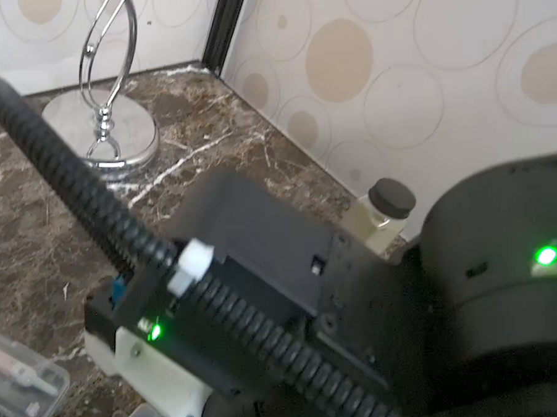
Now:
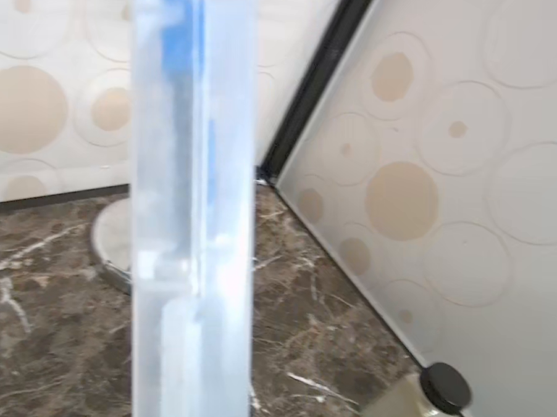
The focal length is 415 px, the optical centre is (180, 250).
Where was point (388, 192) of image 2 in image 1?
[325, 55]
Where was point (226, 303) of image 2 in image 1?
moved
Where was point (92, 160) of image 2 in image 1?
[28, 60]
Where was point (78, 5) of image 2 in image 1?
out of view
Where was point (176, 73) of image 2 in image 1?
moved
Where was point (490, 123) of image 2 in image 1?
out of view
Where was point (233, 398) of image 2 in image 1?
moved
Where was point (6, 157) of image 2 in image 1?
out of view
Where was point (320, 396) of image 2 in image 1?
hidden
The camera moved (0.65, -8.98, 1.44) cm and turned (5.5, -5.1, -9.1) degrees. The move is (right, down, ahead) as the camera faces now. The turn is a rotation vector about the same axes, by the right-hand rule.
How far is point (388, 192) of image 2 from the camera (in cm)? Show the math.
Same point in image 1: (325, 55)
Lens distortion: small, but non-square pixels can throw off triangulation
Depth by eye ≈ 59.2 cm
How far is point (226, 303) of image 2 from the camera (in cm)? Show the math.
Same point in image 1: it moved, so can't triangulate
Depth by eye ≈ 6.3 cm
